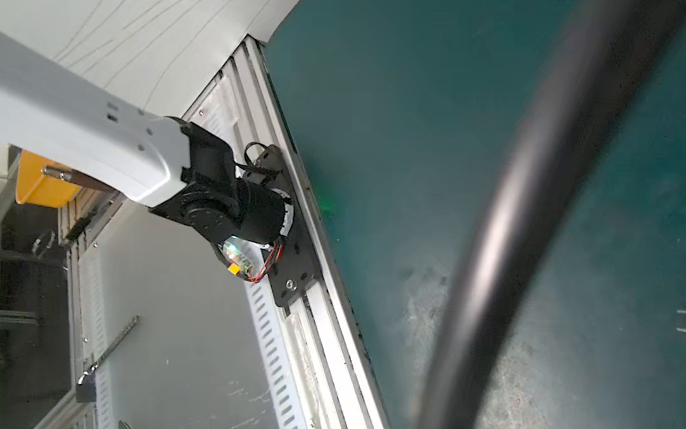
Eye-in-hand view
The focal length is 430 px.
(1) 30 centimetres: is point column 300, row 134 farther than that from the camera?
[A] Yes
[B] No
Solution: [A]
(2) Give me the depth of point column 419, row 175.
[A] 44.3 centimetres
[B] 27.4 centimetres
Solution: [A]
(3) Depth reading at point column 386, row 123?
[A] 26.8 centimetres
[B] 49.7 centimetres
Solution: [B]
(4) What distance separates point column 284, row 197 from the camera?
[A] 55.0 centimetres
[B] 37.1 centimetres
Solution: [A]
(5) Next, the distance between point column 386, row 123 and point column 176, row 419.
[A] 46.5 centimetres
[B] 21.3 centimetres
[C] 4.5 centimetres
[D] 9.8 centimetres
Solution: [A]
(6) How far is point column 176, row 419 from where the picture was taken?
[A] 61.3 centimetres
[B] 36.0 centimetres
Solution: [A]
